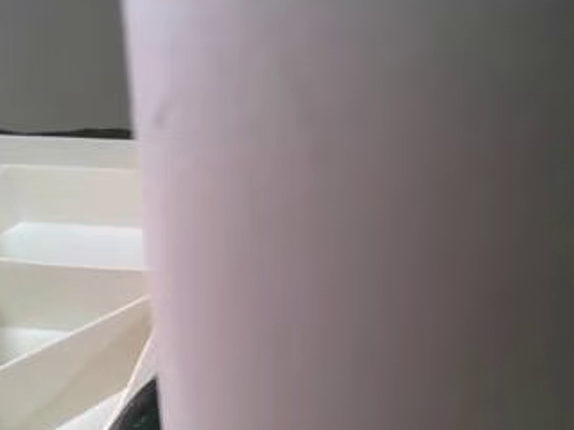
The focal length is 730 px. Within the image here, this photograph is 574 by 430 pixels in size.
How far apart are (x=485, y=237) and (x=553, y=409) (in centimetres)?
1.3

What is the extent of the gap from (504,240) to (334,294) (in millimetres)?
11

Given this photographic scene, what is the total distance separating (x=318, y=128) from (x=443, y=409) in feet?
0.067

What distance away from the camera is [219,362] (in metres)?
0.053

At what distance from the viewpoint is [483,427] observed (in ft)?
0.154

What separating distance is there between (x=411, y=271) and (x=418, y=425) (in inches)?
0.44

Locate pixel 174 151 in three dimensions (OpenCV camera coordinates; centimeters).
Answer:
(-0.8, -0.4, 5.1)

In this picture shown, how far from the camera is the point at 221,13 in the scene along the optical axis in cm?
4.6

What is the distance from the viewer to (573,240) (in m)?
0.043

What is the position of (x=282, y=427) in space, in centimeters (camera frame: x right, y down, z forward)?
(0.0, 1.5, 5.1)

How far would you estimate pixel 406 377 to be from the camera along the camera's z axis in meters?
0.047

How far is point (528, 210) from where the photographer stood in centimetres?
4.3

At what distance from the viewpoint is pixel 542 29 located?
0.040m

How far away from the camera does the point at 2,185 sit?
0.421 meters

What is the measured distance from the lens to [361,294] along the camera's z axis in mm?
46

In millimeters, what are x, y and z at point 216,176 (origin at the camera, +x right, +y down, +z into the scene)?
(-5, -3, 49)
